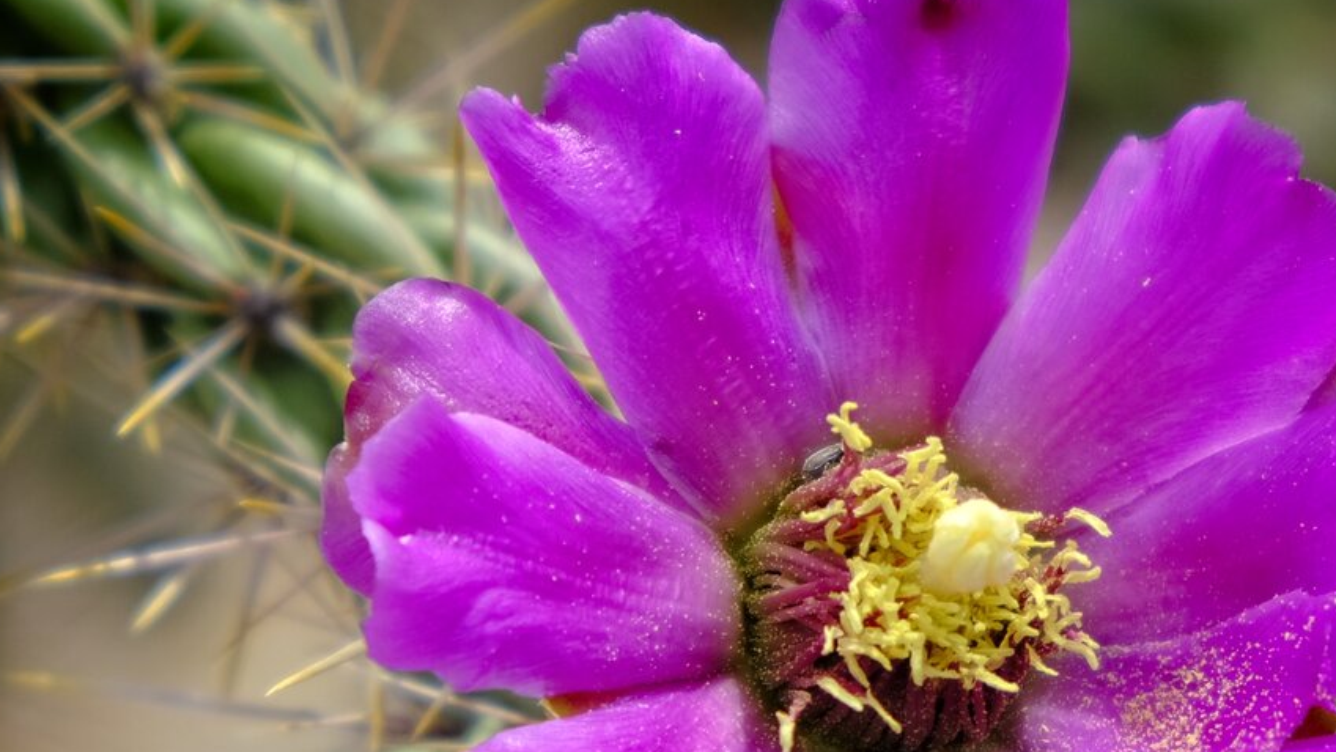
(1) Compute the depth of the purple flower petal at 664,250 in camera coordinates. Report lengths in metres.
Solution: 0.151 metres
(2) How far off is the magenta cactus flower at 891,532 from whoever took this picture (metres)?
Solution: 0.160 metres
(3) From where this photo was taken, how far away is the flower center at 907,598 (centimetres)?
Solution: 15.8 centimetres
